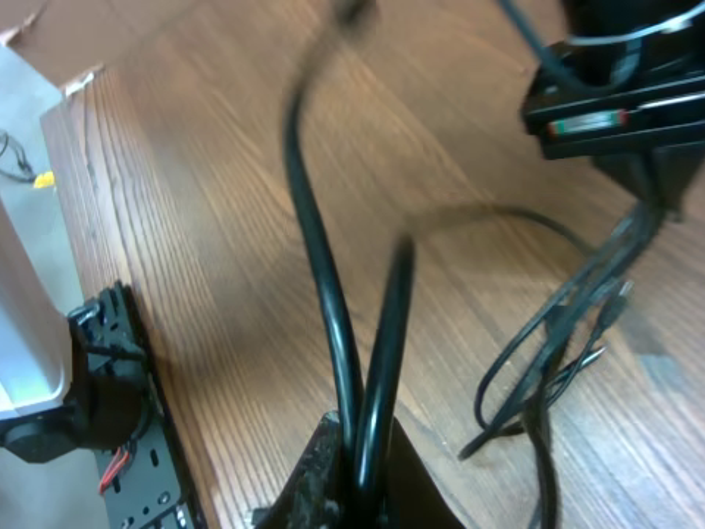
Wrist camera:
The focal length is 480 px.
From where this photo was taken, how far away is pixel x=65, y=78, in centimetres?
approximately 76.3 centimetres
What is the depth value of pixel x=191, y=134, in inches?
approximately 24.9 inches
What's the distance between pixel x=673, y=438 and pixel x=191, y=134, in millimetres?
approximately 610 millimetres
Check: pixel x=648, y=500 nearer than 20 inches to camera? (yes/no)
yes
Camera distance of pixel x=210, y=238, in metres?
approximately 0.543 metres
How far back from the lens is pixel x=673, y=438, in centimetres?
approximately 32.0 centimetres
